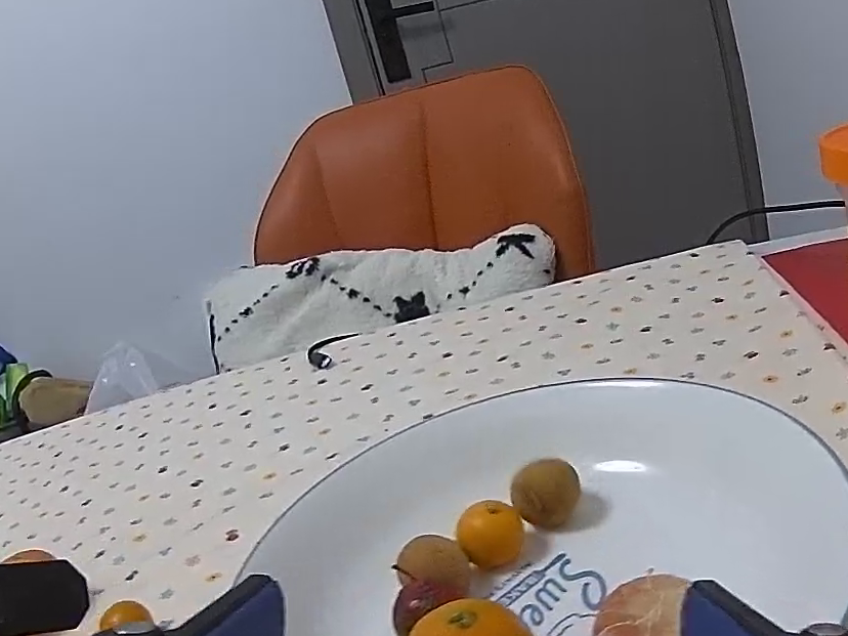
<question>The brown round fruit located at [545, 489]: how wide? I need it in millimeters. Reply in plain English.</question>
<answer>The brown round fruit located at [545, 489] measures 26 millimeters across.</answer>
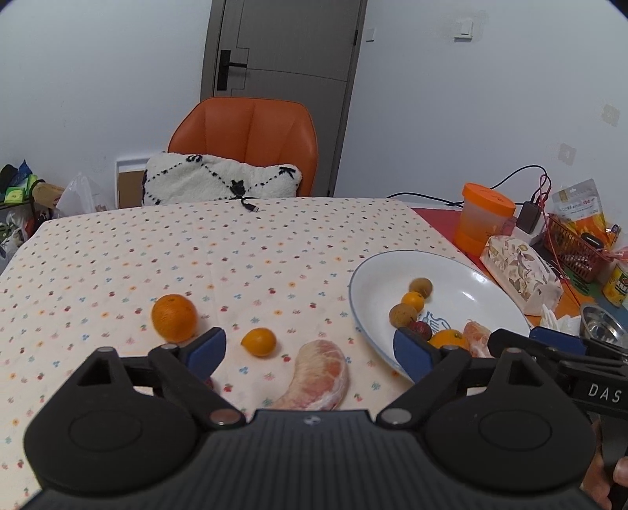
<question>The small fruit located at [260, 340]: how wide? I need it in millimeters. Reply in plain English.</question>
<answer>The small fruit located at [260, 340] measures 25 millimeters across.</answer>
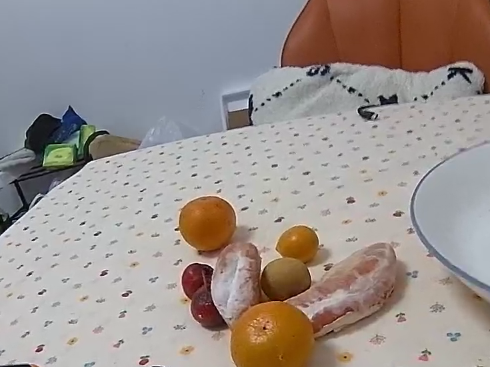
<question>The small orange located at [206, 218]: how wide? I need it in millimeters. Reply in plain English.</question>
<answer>The small orange located at [206, 218] measures 40 millimeters across.</answer>
